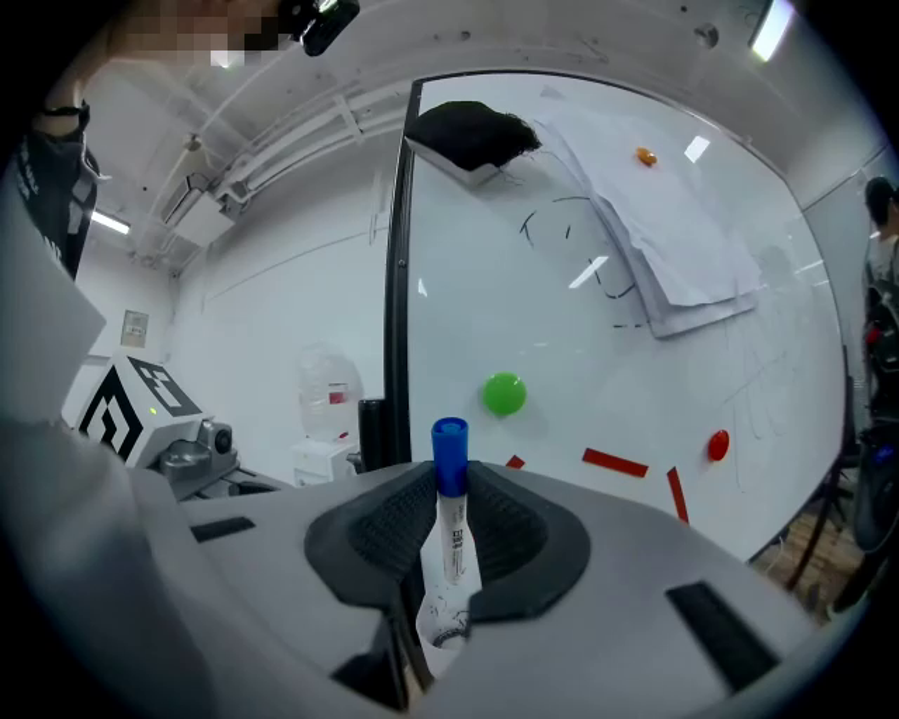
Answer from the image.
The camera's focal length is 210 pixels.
the round green magnet grasp width: 0.03 metres
distant one of the blue cap, the white whiteboard: the white whiteboard
